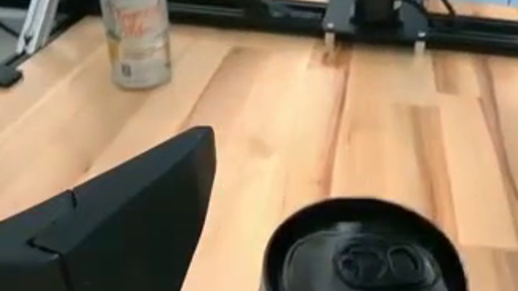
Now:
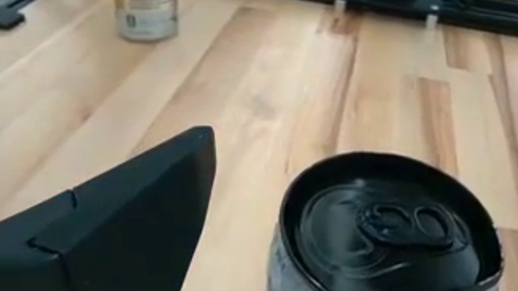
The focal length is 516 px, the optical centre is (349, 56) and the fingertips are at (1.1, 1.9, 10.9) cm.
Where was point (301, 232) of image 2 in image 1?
[283, 281]
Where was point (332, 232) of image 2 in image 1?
[312, 278]
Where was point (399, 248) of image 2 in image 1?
[372, 290]
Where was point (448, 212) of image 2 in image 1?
[420, 249]
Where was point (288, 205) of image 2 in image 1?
[270, 256]
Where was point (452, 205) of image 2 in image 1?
[423, 243]
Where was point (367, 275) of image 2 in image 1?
out of view
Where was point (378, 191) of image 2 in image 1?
[354, 235]
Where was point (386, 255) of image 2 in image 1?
out of view
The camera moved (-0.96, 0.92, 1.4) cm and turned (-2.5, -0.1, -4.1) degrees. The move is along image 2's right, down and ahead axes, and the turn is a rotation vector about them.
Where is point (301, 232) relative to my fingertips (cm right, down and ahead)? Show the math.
Same point in image 1: (283, 281)
Lens distortion: small
With the camera's turn undone = (283, 281) rotated by (2.5, 0.1, 4.1) degrees = (270, 250)
Disparity in x = 270 - 301 = -31 px
Pixels from centre = 270 - 349 = -79 px
Depth = (focal length * move right - pixels from centre * move ahead) / disparity = (516 * (-0.96) - (-79) * 1.4) / (-31) = (-495.36 - (-110.6)) / (-31) = -384.76 / (-31) = 12.4 cm
Right of the camera = (x - centre x) * depth / focal length = (301 - 349) * 12.4 / 516 = -1.2 cm
Down from the camera = (y - centre y) * depth / focal length = (232 - 56) * 12.4 / 516 = 4.2 cm
Offset = (right, down, depth) - fingertips = (-1.2, 4.2, 12.4) - (1.1, 1.9, 10.9) = (-2.3, 2.3, 1.5) cm
Between the fingers? no
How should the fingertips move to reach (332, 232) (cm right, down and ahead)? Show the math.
Same point in image 1: (312, 278)
Lens distortion: small
With the camera's turn undone = (312, 278) rotated by (2.5, 0.1, 4.1) degrees = (299, 249)
Disparity in x = 299 - 332 = -33 px
Pixels from centre = 299 - 349 = -50 px
Depth = (focal length * move right - pixels from centre * move ahead) / disparity = (516 * (-0.96) - (-50) * 1.4) / (-33) = (-495.36 - (-70)) / (-33) = -425.36 / (-33) = 12.9 cm
Right of the camera = (x - centre x) * depth / focal length = (332 - 349) * 12.9 / 516 = -0.4 cm
Down from the camera = (y - centre y) * depth / focal length = (232 - 56) * 12.9 / 516 = 4.4 cm
Offset = (right, down, depth) - fingertips = (-0.4, 4.4, 12.9) - (1.1, 1.9, 10.9) = (-1.5, 2.5, 2.0) cm
Between the fingers? no
